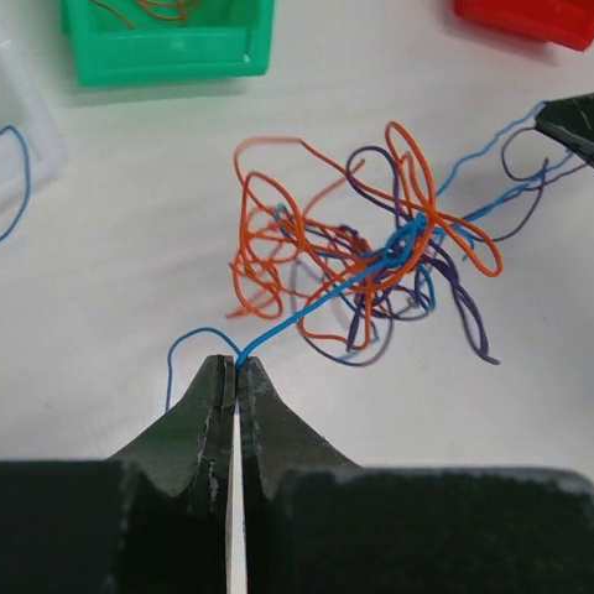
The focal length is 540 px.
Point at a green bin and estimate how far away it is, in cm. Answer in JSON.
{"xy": [212, 46], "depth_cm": 32.2}
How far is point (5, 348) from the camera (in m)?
0.287
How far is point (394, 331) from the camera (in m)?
0.358
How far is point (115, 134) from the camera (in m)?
0.334
